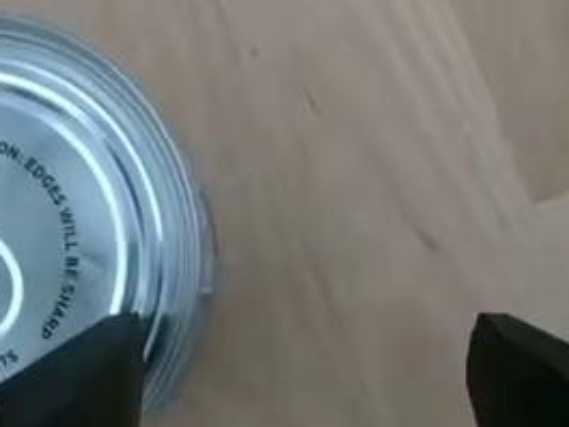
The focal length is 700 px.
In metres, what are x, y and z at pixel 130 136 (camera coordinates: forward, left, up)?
(0.112, 0.025, 0.012)

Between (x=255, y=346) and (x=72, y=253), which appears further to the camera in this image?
(x=255, y=346)

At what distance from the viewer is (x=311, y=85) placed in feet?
0.48

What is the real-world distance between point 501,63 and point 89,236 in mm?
90

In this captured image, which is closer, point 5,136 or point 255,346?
point 5,136

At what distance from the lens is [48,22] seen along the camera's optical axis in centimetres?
14.9

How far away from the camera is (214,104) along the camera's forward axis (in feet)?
0.48

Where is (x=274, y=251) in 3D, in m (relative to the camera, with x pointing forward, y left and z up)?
(0.141, 0.002, -0.008)

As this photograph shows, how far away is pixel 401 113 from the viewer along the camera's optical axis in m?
0.14

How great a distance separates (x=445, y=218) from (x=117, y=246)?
0.07 metres

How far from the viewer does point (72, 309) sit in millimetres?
108

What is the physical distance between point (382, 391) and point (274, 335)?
0.077 ft

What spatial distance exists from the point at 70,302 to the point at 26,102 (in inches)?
1.29

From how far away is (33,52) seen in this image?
11.0 cm

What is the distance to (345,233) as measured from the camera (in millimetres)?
141

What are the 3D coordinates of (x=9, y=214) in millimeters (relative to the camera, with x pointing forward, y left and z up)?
(108, 44, 0)

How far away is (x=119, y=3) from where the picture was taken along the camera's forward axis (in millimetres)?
149

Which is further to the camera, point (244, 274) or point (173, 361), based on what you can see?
point (244, 274)

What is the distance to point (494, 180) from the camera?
5.60 inches

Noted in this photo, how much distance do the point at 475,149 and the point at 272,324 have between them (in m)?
0.05

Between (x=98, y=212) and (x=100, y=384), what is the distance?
0.04 m
